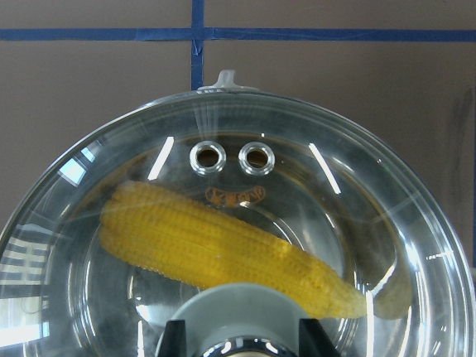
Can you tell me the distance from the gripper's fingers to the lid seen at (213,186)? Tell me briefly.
My estimate: 10.9 cm.
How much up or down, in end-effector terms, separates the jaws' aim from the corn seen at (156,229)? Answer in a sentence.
Moving 3.4 cm up aligns it.
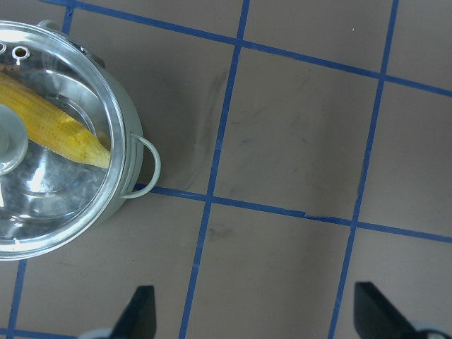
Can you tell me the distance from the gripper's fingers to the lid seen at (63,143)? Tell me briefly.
My estimate: 31.2 cm.
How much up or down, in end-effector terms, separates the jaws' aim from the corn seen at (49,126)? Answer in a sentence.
Moving 8.7 cm up aligns it.
